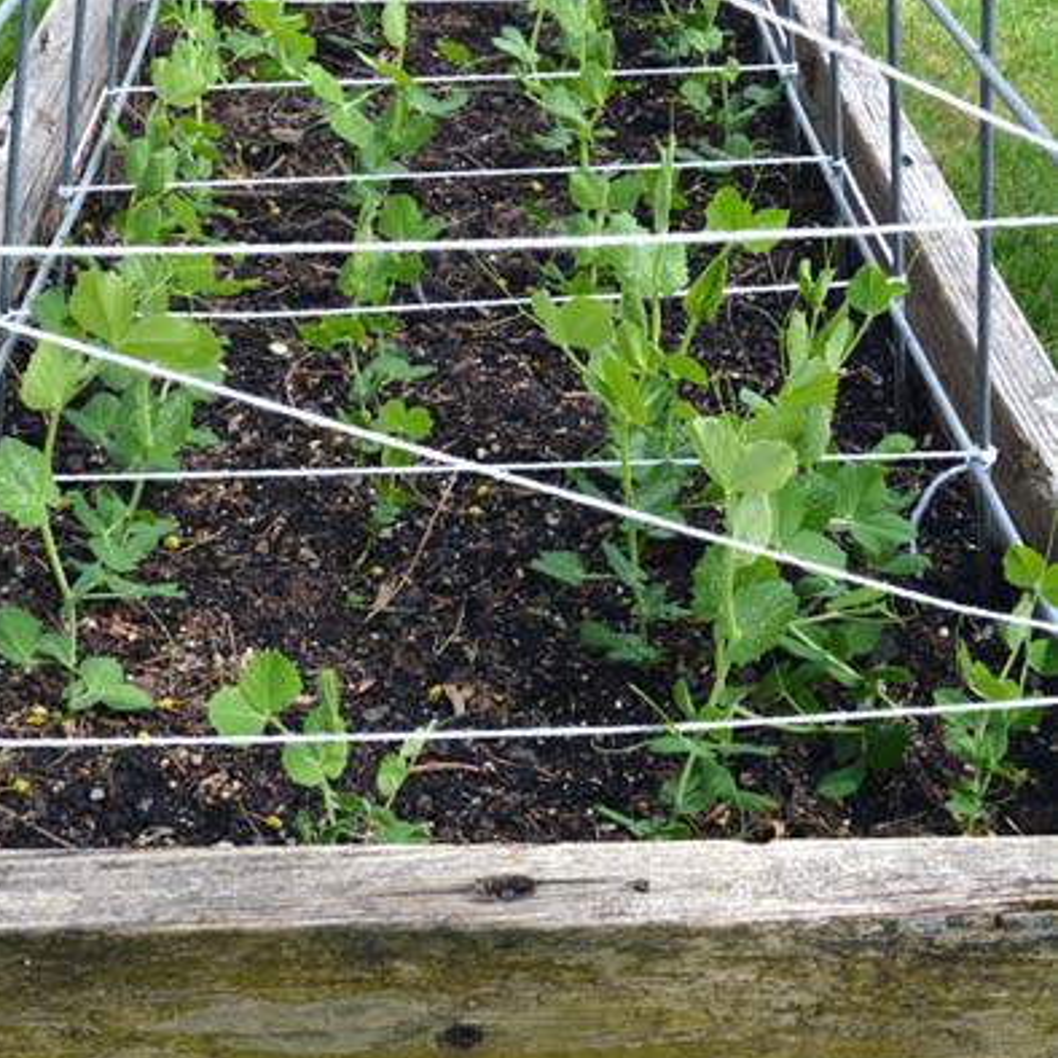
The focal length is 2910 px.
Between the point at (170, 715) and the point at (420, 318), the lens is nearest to the point at (170, 715).
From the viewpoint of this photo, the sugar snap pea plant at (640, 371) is 210 centimeters away.
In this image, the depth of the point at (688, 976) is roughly 172 centimeters.
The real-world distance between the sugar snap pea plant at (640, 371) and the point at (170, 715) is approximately 42 centimeters.
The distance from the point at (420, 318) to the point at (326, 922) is 92 centimeters.
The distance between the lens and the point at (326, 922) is 171 centimeters.
